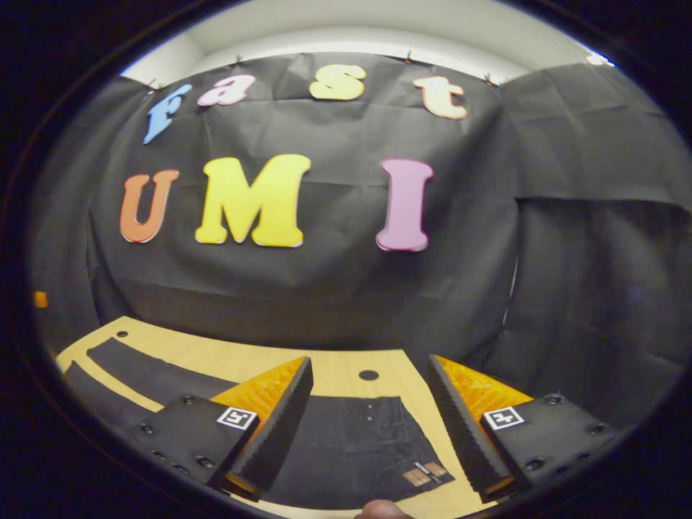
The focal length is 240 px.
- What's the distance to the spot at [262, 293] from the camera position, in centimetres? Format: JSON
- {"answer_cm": 64.4}
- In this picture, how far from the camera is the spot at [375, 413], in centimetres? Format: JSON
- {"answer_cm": 36.5}
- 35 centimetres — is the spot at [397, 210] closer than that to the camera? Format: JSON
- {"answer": false}
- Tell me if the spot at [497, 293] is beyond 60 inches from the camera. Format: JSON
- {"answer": false}
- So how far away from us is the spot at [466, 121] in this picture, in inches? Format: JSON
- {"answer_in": 25.3}
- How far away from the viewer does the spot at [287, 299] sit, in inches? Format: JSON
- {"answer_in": 25.7}
